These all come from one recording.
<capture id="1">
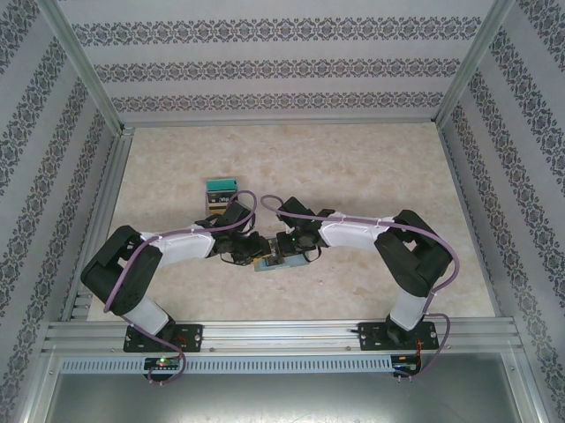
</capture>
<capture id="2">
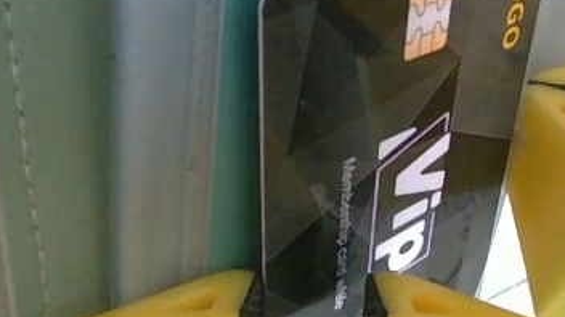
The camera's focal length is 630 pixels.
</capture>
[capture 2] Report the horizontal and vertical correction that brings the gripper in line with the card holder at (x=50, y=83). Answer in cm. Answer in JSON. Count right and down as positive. {"right_cm": -2.9, "down_cm": -4.0}
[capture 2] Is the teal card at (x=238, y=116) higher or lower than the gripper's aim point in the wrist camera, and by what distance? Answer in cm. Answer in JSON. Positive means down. {"down_cm": -3.3}
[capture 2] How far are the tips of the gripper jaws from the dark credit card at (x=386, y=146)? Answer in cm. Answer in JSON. {"result_cm": 2.6}
